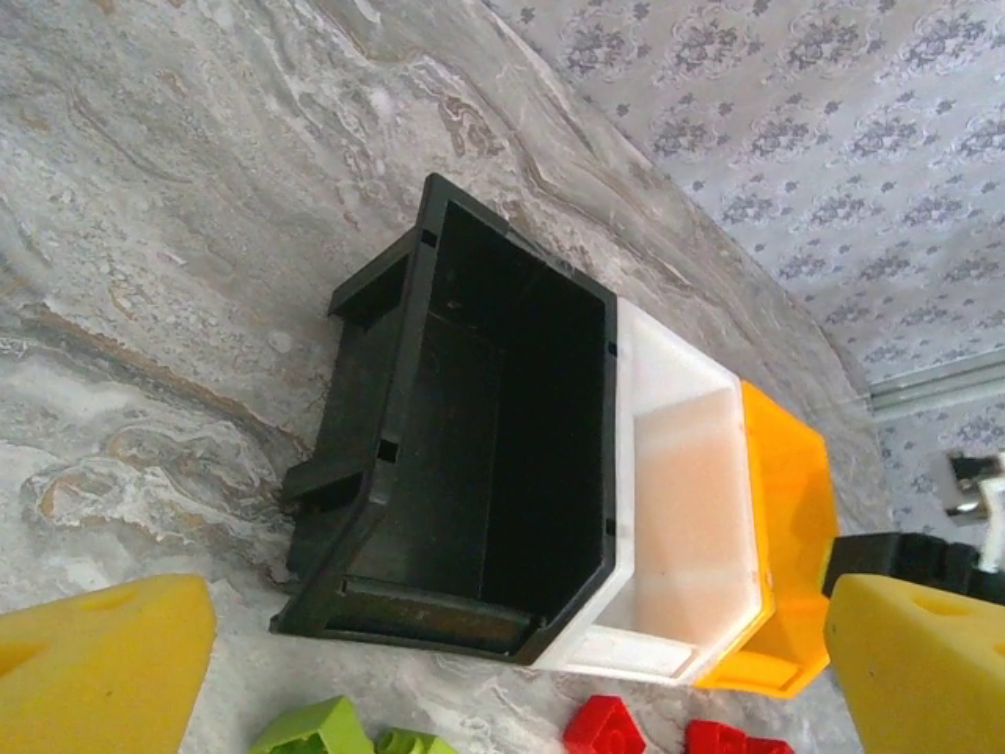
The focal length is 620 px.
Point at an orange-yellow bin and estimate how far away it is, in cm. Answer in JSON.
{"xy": [782, 655], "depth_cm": 40.4}
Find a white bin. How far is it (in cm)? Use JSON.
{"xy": [679, 600], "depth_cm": 36.3}
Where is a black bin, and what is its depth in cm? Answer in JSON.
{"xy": [456, 487], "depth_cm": 31.2}
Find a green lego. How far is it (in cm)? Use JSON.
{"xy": [325, 726], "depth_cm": 20.5}
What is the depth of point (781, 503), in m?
0.46
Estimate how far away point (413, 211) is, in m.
0.35
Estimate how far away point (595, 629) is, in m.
0.29
